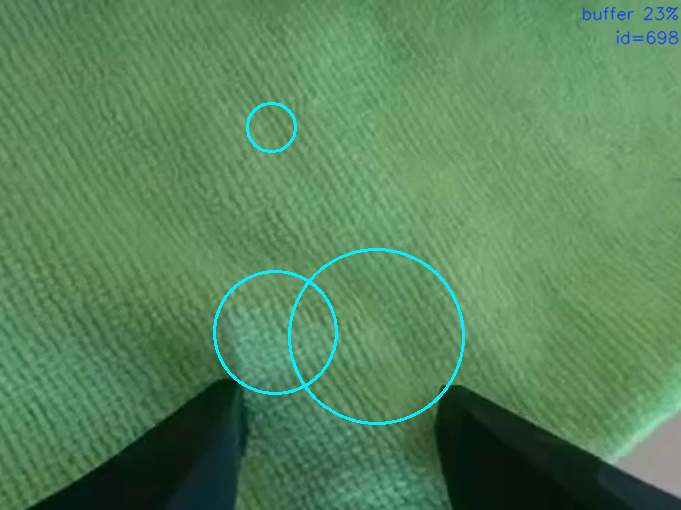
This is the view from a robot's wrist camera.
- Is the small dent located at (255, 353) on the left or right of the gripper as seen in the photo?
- left
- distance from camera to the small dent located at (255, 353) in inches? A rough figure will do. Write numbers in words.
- four inches
